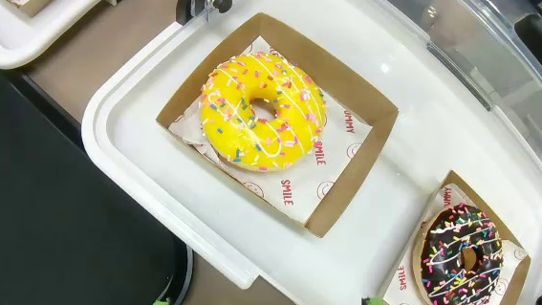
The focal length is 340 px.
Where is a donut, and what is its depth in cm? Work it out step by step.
Position in the image: (252, 142)
Endpoints: (201, 111), (324, 111)
Span in the image = 324 - 201 = 123 px
Actual span: about 9.1 cm
Distance from the camera = focal length * actual span / span in the image = 340 * 9.1 / 123 = 25.2 cm
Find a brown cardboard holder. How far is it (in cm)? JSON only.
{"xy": [355, 93], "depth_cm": 27.0}
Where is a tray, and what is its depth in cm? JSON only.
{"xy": [325, 274], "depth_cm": 25.7}
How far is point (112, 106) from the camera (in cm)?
23.7
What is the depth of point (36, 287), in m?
0.23
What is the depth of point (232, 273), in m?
0.23
